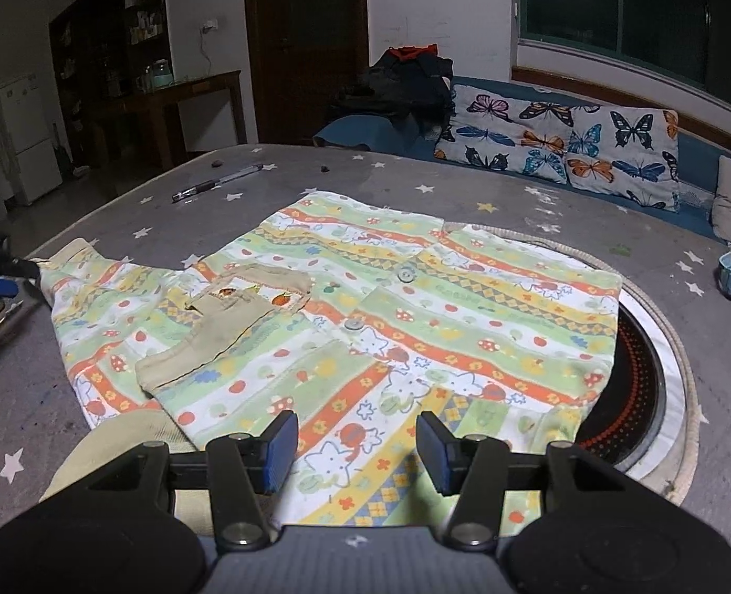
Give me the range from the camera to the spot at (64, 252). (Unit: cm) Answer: 36 cm
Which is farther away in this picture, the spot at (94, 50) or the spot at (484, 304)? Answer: the spot at (94, 50)
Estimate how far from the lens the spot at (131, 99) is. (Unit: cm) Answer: 192 cm
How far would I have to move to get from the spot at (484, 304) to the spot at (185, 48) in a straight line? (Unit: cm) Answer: 319 cm
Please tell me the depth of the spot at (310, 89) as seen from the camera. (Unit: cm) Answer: 227 cm
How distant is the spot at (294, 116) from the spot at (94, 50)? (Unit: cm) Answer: 258 cm
